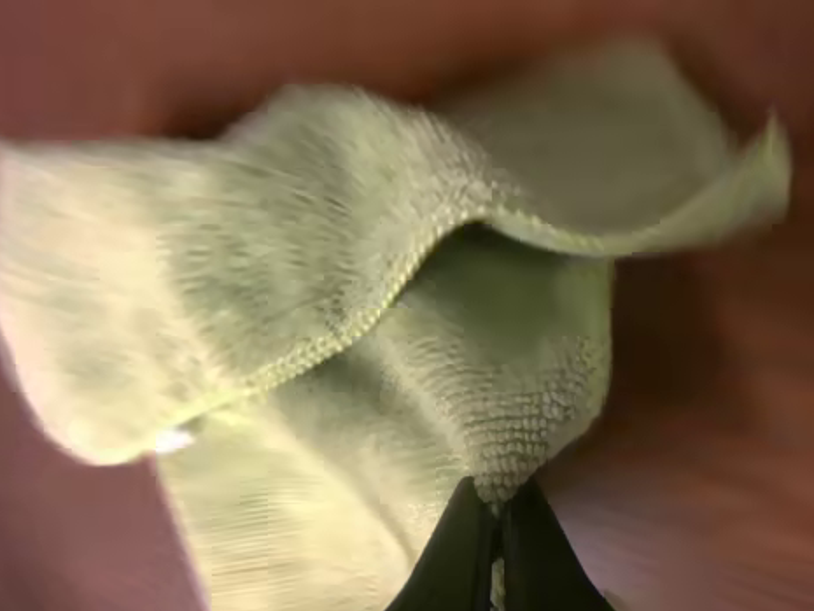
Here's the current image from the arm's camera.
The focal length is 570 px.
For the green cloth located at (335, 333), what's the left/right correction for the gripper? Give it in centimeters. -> 4.6 cm left
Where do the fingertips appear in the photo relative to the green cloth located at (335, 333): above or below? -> below
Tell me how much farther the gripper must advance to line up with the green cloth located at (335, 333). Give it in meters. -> 0.081 m
